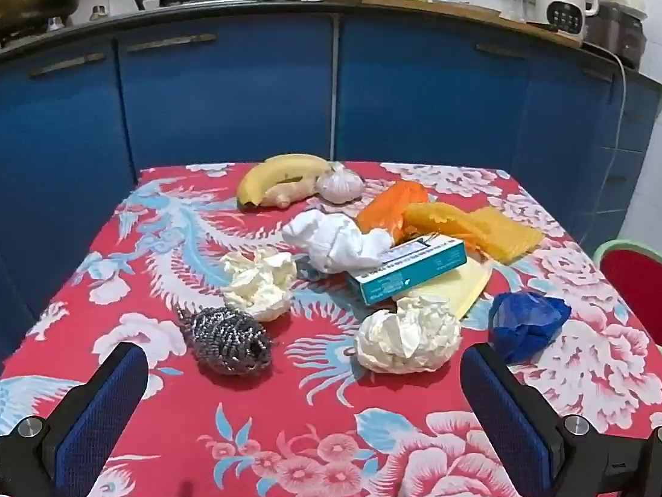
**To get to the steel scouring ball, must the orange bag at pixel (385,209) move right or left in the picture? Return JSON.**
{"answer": "left"}

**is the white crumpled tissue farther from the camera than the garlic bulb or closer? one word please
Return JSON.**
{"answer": "closer"}

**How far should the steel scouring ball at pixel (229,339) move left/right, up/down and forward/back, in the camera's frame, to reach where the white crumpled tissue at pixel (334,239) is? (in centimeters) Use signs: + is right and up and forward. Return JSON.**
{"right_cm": 6.7, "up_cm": 5.9, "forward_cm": 6.9}

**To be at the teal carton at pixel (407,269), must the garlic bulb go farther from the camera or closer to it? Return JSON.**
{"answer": "closer"}

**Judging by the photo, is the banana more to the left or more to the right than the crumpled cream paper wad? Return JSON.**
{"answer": "left"}

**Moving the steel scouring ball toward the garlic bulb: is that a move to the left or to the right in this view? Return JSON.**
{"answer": "right"}

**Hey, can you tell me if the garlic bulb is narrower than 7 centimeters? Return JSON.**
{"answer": true}

